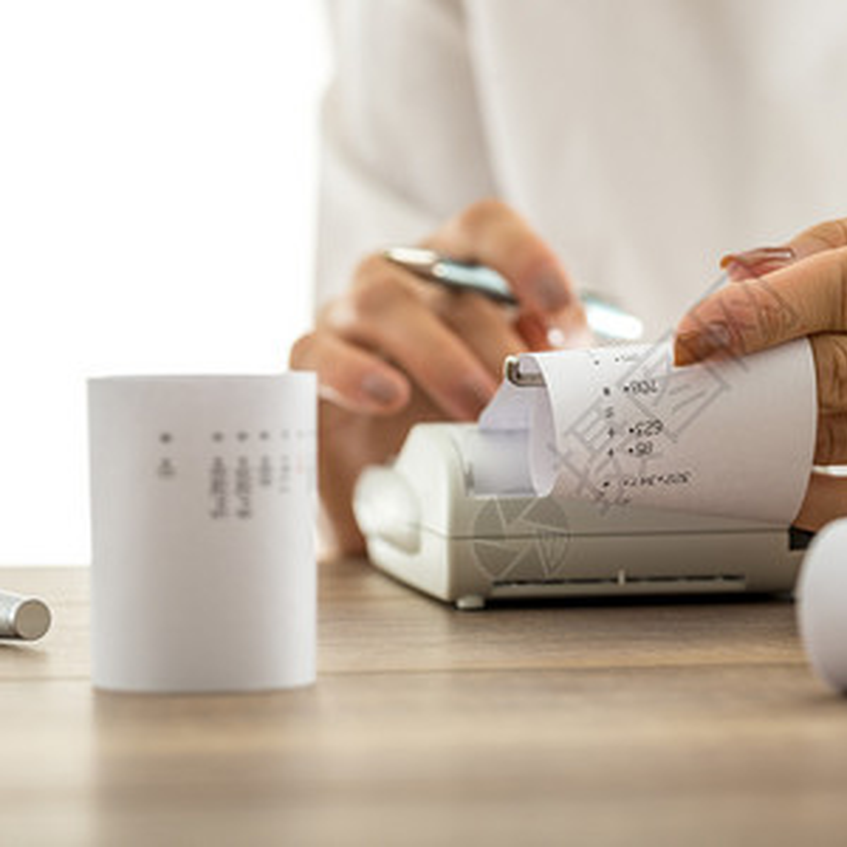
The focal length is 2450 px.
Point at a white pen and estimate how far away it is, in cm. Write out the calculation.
Position in the image: (503, 292)
Opposite edges: (385, 252), (642, 331)
Size in the image = √((642 - 385)² + (331 - 252)²) = 269 px
Physical size ≈ 6.5 cm
Distance from the camera = focal length × physical size / size in the image = 2450 × 6.5 / 269 = 59.2 cm
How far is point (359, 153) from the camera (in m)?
0.743
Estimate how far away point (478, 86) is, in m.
0.736
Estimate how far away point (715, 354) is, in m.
0.418
